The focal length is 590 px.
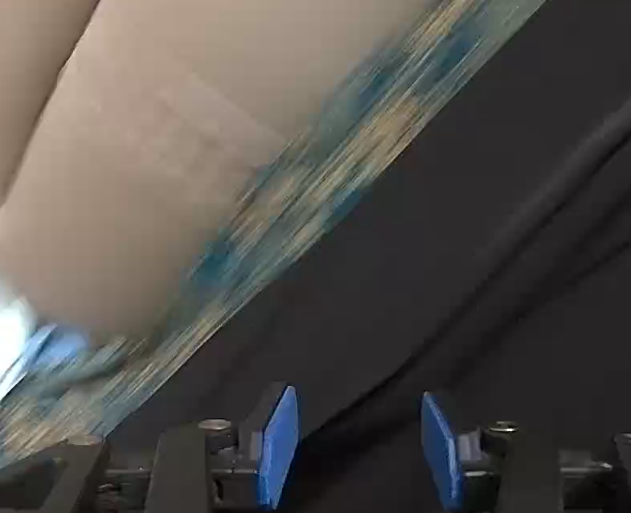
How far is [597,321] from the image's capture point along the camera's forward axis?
0.597ft

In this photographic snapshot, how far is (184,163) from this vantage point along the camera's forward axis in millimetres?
542

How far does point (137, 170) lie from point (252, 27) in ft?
0.595

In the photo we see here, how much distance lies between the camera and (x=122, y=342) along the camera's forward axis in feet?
2.296

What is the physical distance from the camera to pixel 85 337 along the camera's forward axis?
0.721 meters

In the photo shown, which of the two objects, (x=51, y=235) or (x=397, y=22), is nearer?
(x=397, y=22)

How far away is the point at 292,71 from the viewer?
1.583 feet

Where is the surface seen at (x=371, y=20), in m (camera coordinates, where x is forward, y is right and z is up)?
(0.453, 0.043, 0.187)

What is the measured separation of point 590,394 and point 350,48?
36.6cm

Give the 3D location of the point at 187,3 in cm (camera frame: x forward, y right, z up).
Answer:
(47.2, -11.0, 21.2)

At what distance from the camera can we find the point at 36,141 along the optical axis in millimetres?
605

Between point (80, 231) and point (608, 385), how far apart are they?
22.89 inches

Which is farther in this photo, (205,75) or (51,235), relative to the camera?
(51,235)

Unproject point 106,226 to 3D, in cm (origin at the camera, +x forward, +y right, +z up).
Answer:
(61.2, -22.0, 3.1)

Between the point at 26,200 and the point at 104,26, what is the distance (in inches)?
9.73

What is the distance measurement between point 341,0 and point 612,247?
338 millimetres

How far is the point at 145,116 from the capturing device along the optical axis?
527 mm

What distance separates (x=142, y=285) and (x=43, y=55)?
26.7 cm

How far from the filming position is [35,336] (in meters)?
0.727

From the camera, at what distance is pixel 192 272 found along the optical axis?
0.612m
